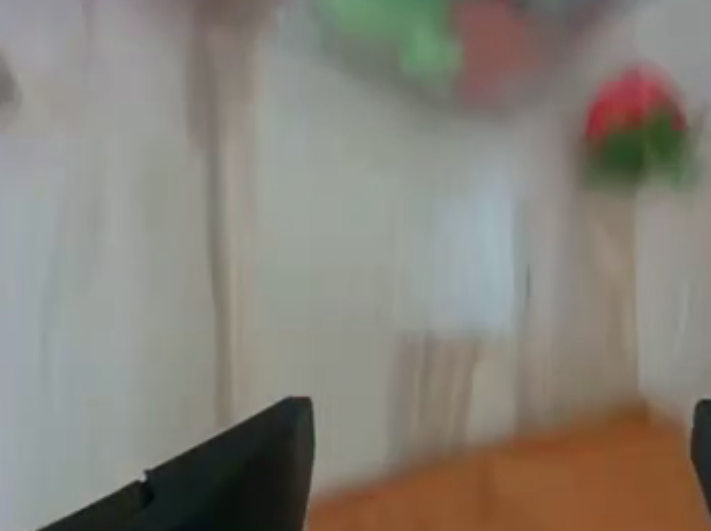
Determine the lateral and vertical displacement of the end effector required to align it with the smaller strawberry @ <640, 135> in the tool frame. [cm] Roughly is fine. Right by 5 centimetres, then up by 4 centimetres.
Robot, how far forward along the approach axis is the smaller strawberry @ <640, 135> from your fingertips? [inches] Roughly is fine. 5 inches.
